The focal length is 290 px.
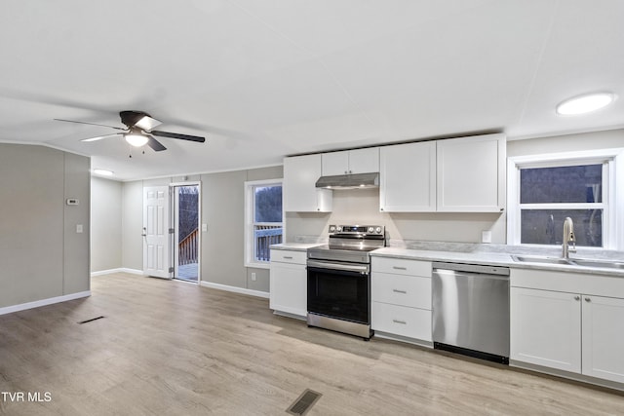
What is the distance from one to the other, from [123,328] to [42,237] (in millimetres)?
2286

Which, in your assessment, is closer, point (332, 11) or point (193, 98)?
point (332, 11)

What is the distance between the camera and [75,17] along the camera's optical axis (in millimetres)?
1430

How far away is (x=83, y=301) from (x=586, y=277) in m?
6.36

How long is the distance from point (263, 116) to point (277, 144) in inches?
36.1

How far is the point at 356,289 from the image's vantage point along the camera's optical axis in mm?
3293

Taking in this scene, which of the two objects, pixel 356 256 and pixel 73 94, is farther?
pixel 356 256

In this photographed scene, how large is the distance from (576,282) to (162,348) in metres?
3.86

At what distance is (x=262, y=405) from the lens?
82.3 inches

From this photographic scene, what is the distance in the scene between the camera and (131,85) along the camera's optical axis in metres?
2.16

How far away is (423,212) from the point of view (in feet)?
11.7

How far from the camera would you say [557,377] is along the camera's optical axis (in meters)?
2.45

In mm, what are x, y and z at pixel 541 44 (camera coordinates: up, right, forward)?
(886, 1242, 1555)

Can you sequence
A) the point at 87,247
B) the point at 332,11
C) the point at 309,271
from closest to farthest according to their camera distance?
the point at 332,11 → the point at 309,271 → the point at 87,247

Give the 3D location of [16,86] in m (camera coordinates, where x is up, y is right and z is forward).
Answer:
(0.93, -2.25, 2.19)

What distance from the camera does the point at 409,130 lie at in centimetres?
304

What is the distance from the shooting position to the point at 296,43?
163 cm

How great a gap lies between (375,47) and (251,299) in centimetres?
416

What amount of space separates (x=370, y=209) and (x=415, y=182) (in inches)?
30.5

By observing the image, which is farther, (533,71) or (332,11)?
(533,71)

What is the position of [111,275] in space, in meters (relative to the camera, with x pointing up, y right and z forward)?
(-1.52, -4.52, 6.48)

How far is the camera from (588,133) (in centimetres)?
289

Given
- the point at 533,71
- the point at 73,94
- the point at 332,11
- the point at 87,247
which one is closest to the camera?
the point at 332,11
